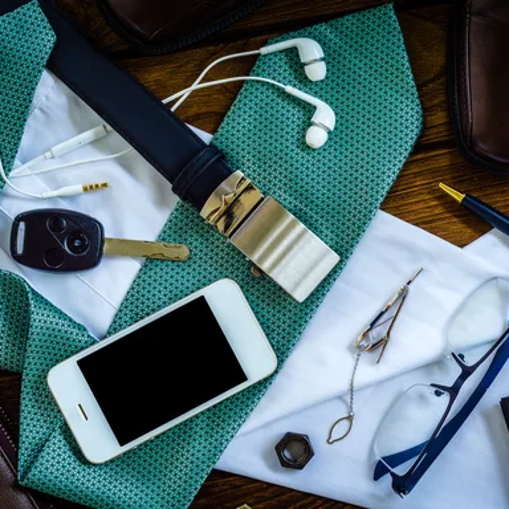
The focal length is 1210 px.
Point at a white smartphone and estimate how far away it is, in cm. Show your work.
Position in the image: (162, 370)
Opposite edges: (66, 420), (257, 322)
Size in the image = √((257 - 66)² + (420 - 322)²) = 215 px
Actual size ≈ 11.9 cm
Depth = focal length · actual size / size in the image = 1210 · 11.9 / 215 = 67.0 cm
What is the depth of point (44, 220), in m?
0.67
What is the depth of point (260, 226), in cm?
65.6
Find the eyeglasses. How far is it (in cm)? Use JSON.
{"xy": [438, 402], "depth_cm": 68.2}
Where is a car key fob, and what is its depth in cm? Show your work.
Position in the image: (76, 241)
Opposite edges: (11, 236), (188, 253)
Size in the image = √((188 - 11)² + (253 - 236)²) = 178 px
Actual size ≈ 9.9 cm
Depth = focal length · actual size / size in the image = 1210 · 9.9 / 178 = 67.3 cm
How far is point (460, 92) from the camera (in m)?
0.67
